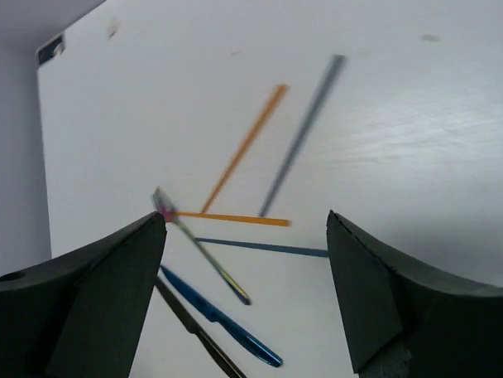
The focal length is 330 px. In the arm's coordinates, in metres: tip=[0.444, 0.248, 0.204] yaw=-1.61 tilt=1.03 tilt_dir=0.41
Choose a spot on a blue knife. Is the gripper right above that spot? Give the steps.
Blue knife: at (217, 316)
Going straight down, the gripper lands at: (369, 202)
Offset right in the image: about -0.190 m
Offset up in the image: about -0.154 m
Image right, in the arm's axes = (cos(yaw), sin(yaw)) = (cos(-1.61), sin(-1.61)) = (-0.039, -0.999)
Image up, in the arm's axes = (-sin(yaw), cos(yaw)) = (0.999, -0.039)
Move = offset right * image right + offset up * image up = -0.190 * (-0.039, -0.999) + (-0.154) * (0.999, -0.039) = (-0.146, 0.196) m
Goal = tip + move = (0.444, 0.248) + (-0.146, 0.196) = (0.298, 0.444) m
Distance to move = sqrt((-0.146)^2 + 0.196^2) = 0.244 m
Lined up (within 0.02 m)? 0.244 >= 0.02, so no
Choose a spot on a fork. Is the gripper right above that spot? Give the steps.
Fork: at (197, 241)
Going straight down, the gripper lands at: (369, 202)
Offset right in the image: about -0.224 m
Offset up in the image: about -0.061 m
Image right, in the arm's axes = (cos(yaw), sin(yaw)) = (cos(-1.61), sin(-1.61)) = (-0.039, -0.999)
Image up, in the arm's axes = (-sin(yaw), cos(yaw)) = (0.999, -0.039)
Move = offset right * image right + offset up * image up = -0.224 * (-0.039, -0.999) + (-0.061) * (0.999, -0.039) = (-0.052, 0.226) m
Goal = tip + move = (0.444, 0.248) + (-0.052, 0.226) = (0.392, 0.474) m
Distance to move = sqrt((-0.052)^2 + 0.226^2) = 0.232 m
Lined up (within 0.02 m)? 0.232 >= 0.02, so no
